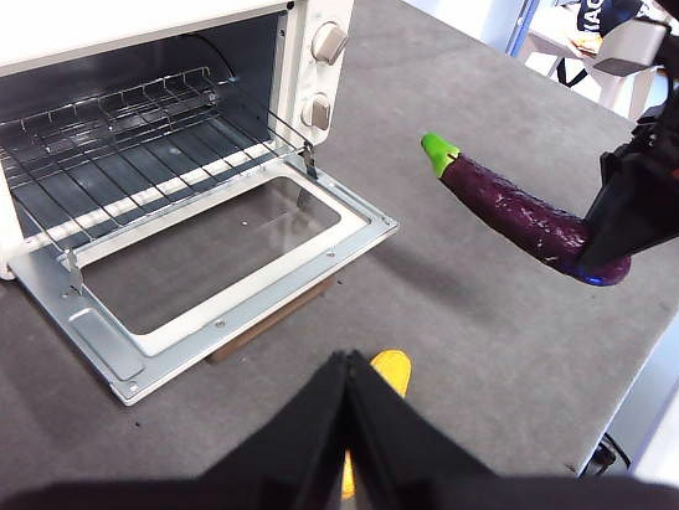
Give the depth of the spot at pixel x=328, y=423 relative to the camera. 9.5 centimetres.
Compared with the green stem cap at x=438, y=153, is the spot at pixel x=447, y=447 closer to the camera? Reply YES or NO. YES.
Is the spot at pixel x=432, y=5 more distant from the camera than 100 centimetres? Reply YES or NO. YES.
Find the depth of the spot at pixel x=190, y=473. 39.5 centimetres.
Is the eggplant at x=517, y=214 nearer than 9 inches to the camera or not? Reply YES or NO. NO.
